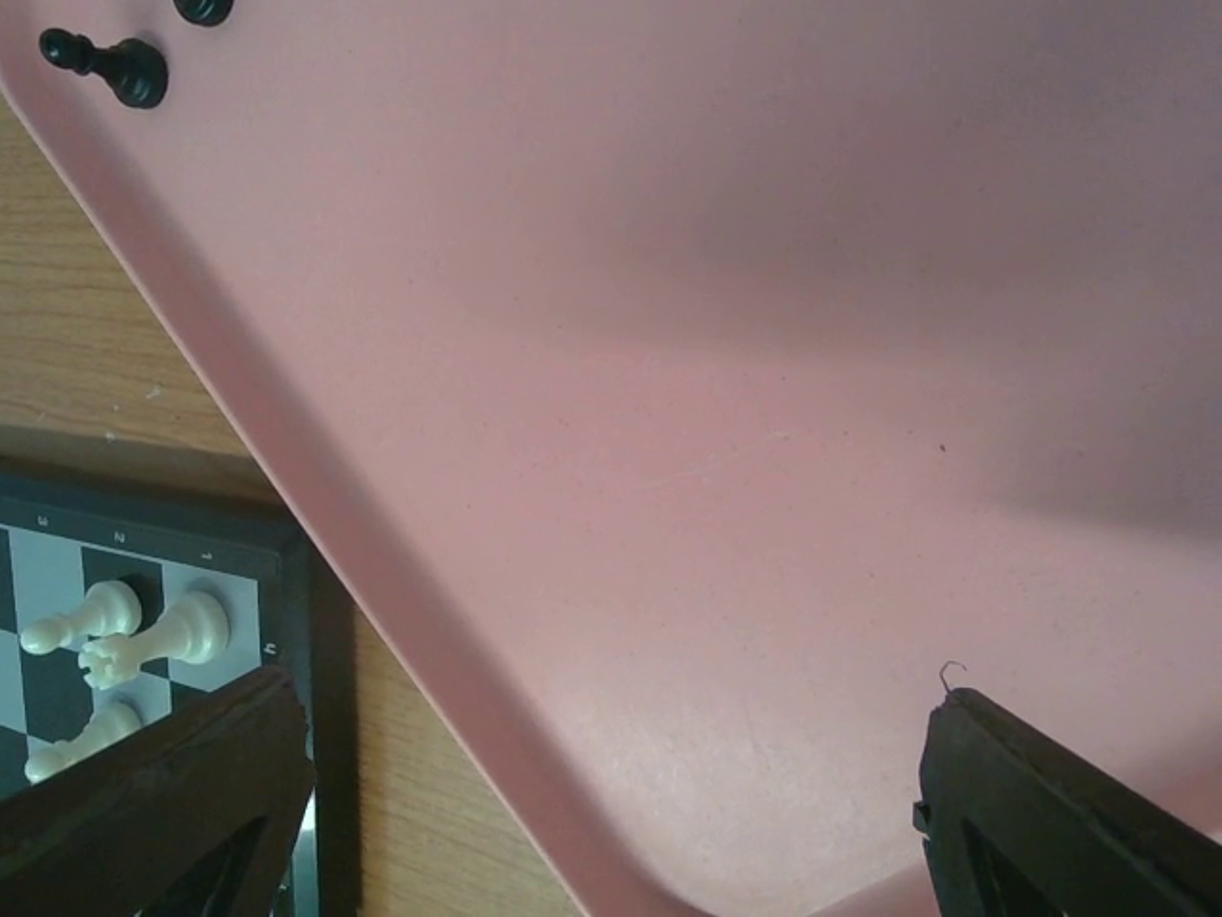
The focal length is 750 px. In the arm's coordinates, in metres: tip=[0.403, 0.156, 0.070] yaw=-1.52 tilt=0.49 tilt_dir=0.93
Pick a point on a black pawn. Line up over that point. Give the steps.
Black pawn: at (134, 67)
Going straight down, the gripper lands at: (730, 594)
Gap right in the image ~ -0.144 m
Gap up in the image ~ 0.113 m
Image right, in the arm's axes = (cos(yaw), sin(yaw)) = (cos(-1.52), sin(-1.52)) = (0.051, -0.999)
Image up, in the arm's axes = (-sin(yaw), cos(yaw)) = (0.999, 0.051)
Move = gap right * image right + gap up * image up = -0.144 * (0.051, -0.999) + 0.113 * (0.999, 0.051) = (0.106, 0.150) m
New position = tip + move = (0.403, 0.156) + (0.106, 0.150) = (0.509, 0.306) m
Distance to move = sqrt(0.106**2 + 0.150**2) = 0.184 m
Lined up already (within 0.02 m)? 0.184 >= 0.02, so no
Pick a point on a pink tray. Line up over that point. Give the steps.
Pink tray: at (718, 367)
Going straight down, the gripper lands at: (730, 594)
Gap right in the image ~ -0.003 m
Gap up in the image ~ 0.044 m
Image right, in the arm's axes = (cos(yaw), sin(yaw)) = (cos(-1.52), sin(-1.52)) = (0.051, -0.999)
Image up, in the arm's axes = (-sin(yaw), cos(yaw)) = (0.999, 0.051)
Move = gap right * image right + gap up * image up = -0.003 * (0.051, -0.999) + 0.044 * (0.999, 0.051) = (0.044, 0.005) m
New position = tip + move = (0.403, 0.156) + (0.044, 0.005) = (0.447, 0.161) m
Distance to move = sqrt(0.044**2 + 0.005**2) = 0.044 m
Lined up already (within 0.02 m)? 0.044 >= 0.02, so no
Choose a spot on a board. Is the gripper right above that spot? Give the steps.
Board: at (69, 535)
Going straight down, the gripper lands at: (730, 594)
Gap right in the image ~ -0.178 m
Gap up in the image ~ -0.003 m
Image right, in the arm's axes = (cos(yaw), sin(yaw)) = (cos(-1.52), sin(-1.52)) = (0.051, -0.999)
Image up, in the arm's axes = (-sin(yaw), cos(yaw)) = (0.999, 0.051)
Move = gap right * image right + gap up * image up = -0.178 * (0.051, -0.999) + (-0.003) * (0.999, 0.051) = (-0.012, 0.178) m
New position = tip + move = (0.403, 0.156) + (-0.012, 0.178) = (0.391, 0.334) m
Distance to move = sqrt((-0.012)**2 + 0.178**2) = 0.178 m
Lined up (within 0.02 m)? 0.178 >= 0.02, so no
